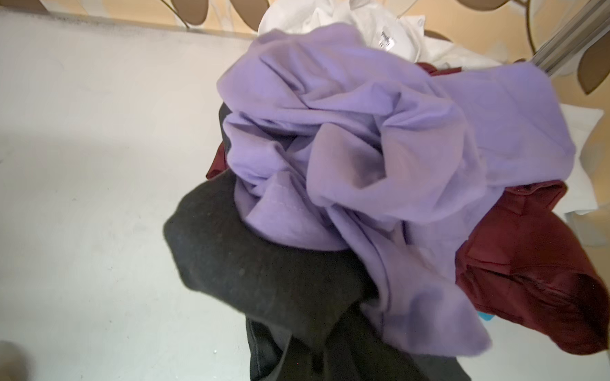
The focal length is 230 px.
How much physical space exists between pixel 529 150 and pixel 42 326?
0.567 metres

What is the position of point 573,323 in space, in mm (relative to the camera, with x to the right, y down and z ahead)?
(267, 123, 221)

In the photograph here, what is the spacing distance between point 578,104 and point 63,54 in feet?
2.859

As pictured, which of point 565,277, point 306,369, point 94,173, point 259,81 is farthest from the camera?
point 94,173

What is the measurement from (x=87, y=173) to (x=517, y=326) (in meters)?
0.577

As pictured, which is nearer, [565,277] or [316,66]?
[316,66]

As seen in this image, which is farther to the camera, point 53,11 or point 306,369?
point 53,11

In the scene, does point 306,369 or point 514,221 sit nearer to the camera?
point 306,369

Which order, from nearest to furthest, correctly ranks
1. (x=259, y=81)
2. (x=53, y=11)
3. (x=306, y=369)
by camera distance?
1. (x=306, y=369)
2. (x=259, y=81)
3. (x=53, y=11)

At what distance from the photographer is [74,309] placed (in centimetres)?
27.2

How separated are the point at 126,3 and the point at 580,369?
834 mm

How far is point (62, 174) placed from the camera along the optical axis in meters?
0.326

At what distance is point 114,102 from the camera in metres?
0.369

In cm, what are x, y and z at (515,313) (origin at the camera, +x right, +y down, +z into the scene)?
(21.5, 11.8, 22.9)

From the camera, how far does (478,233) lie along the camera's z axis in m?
0.246

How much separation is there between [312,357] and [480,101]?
0.998 feet

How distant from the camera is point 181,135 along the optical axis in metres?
0.350

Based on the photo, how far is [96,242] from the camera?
296mm

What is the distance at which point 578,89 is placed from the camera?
36.0 cm

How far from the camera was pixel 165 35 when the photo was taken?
420 millimetres

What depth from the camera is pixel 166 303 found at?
274 mm

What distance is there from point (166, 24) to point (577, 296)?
0.712 meters

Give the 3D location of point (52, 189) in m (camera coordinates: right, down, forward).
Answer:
(-0.333, -0.002, 0.319)
